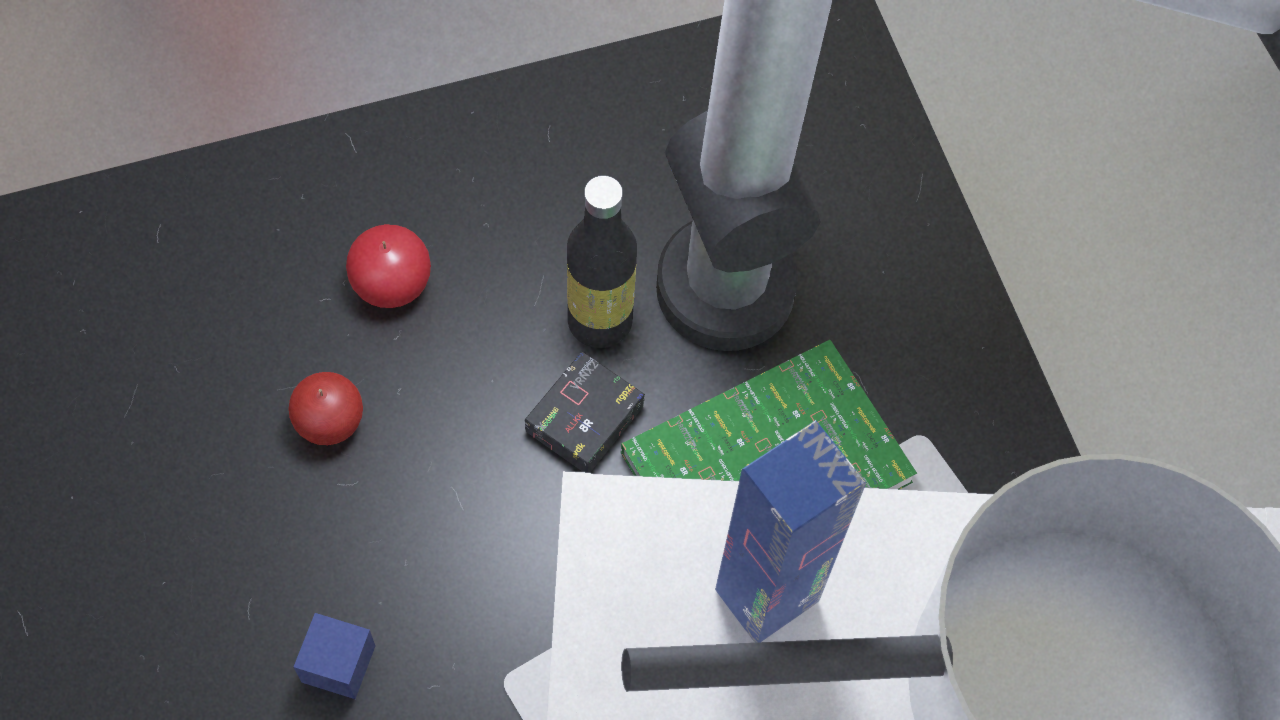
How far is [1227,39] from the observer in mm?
2758

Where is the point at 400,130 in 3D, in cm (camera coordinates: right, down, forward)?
(-23.0, -22.1, 176.3)

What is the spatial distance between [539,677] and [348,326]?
1.225 ft

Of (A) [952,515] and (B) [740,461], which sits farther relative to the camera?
(B) [740,461]

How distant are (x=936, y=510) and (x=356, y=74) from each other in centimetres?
176.0

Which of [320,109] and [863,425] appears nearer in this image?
[863,425]

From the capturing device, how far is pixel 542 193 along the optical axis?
1.739 meters

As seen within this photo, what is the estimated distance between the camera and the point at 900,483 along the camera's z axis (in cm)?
161.0

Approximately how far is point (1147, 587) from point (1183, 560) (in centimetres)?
2.9

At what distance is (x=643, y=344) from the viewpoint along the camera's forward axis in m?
1.675

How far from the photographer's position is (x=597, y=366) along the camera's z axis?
5.356 ft

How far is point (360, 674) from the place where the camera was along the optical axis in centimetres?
152.0

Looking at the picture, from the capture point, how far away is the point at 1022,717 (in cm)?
105.0

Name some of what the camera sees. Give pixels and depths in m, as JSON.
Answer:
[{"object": "box", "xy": [787, 530], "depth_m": 0.894}, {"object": "block", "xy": [334, 655], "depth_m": 1.495}]

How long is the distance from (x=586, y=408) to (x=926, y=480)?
308 mm

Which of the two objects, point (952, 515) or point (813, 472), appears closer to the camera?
point (813, 472)

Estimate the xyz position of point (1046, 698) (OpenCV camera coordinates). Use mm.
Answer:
(234, 195, 1055)

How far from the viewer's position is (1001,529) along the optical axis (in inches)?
41.93
